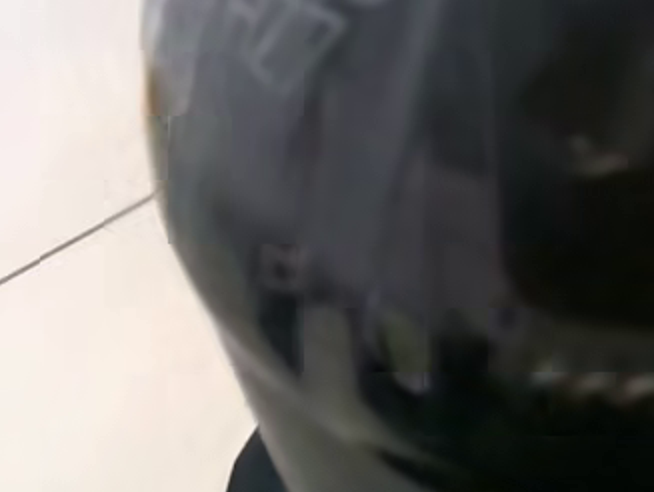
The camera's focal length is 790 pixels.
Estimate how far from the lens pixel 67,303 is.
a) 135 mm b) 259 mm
b
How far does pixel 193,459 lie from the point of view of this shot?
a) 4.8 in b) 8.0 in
b
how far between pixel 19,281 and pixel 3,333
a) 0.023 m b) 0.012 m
a
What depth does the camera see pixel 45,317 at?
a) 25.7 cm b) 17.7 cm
a
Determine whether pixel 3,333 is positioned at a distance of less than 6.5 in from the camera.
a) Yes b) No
b
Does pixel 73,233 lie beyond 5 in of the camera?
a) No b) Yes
b
